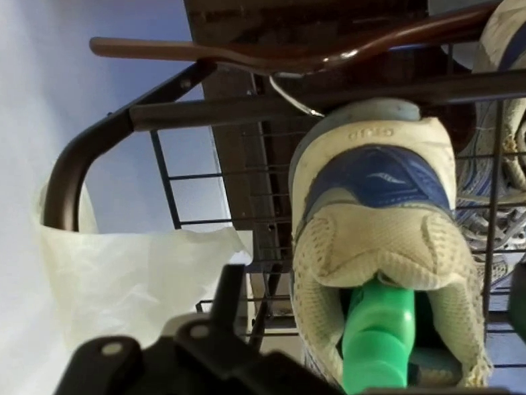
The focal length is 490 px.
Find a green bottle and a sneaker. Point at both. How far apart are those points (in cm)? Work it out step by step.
Green bottle: at (379, 336), depth ≈ 17.9 cm
Sneaker: at (373, 161), depth ≈ 20.3 cm
Difference in the image plane ≈ 6.6 cm
Depth difference = 20.3 - 17.9 = 2.4 cm
Total distance = √(difference in the image plane² + depth difference²) = √(6.6² + 2.4²) = 7.0 cm
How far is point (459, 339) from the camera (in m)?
0.214
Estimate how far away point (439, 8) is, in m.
0.479
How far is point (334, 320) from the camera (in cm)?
22.2
